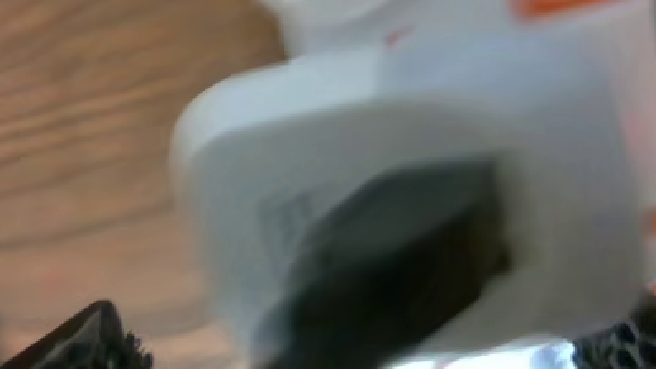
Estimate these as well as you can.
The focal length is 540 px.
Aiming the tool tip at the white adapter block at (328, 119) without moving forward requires 0.0 cm left and 4.3 cm up.
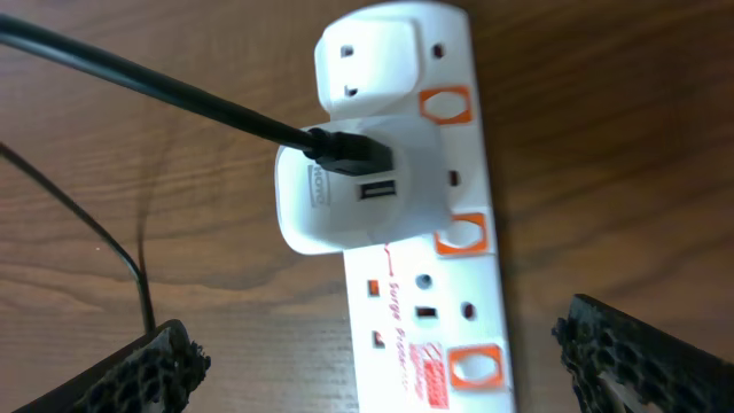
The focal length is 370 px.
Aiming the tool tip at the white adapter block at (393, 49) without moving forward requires 1.3 cm right and 6.5 cm up.
